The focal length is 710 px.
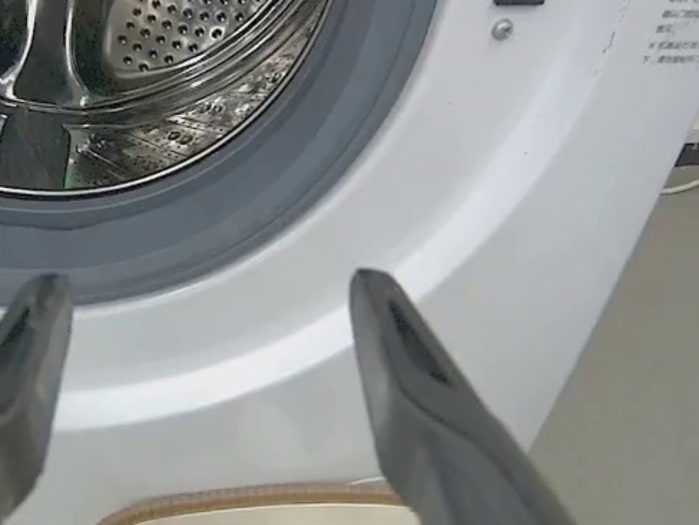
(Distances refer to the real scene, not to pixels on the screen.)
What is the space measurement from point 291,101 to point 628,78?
0.502 feet

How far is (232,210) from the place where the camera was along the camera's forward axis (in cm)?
34.7

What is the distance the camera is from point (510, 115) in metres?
0.348

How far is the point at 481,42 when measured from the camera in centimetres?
32.0

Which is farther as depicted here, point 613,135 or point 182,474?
point 182,474

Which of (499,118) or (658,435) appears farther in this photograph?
(658,435)

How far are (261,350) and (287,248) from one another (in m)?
0.072

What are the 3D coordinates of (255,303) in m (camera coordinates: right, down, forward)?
(-0.054, 0.023, 0.385)

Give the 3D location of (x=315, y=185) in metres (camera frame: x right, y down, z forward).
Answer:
(-0.018, -0.037, 0.345)

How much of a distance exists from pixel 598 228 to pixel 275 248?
166 mm

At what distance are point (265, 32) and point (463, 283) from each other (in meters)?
0.388

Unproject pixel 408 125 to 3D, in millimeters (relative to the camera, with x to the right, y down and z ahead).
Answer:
(26, -64, 338)

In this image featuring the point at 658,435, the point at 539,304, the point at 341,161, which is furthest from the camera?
the point at 658,435

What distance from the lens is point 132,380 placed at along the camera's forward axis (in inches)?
15.60

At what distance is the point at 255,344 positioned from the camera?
1.322 ft

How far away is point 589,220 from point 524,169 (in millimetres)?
50

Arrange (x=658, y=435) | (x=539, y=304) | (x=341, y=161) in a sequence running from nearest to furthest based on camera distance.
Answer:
1. (x=341, y=161)
2. (x=539, y=304)
3. (x=658, y=435)

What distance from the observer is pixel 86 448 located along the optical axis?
1.313 ft

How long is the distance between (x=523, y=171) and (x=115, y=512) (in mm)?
319

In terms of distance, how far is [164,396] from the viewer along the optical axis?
400 mm

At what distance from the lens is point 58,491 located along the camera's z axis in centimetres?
42.2

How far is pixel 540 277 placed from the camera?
15.70 inches

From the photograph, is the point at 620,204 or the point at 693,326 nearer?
the point at 620,204
